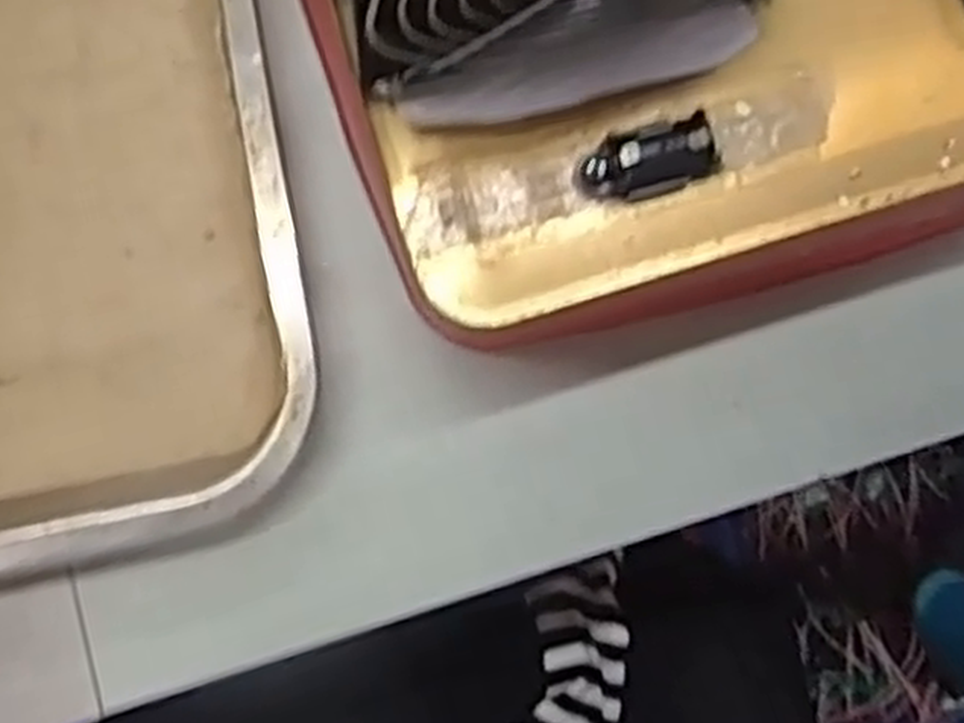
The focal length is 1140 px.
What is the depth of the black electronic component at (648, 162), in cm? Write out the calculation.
Edges: (574, 181), (717, 142)
True span ≈ 3.7 cm
Apparent span = √((717 - 574)² + (181 - 142)²) = 148 px
Distance from the camera = focal length · true span / apparent span = 1140 · 3.7 / 148 = 28.5 cm
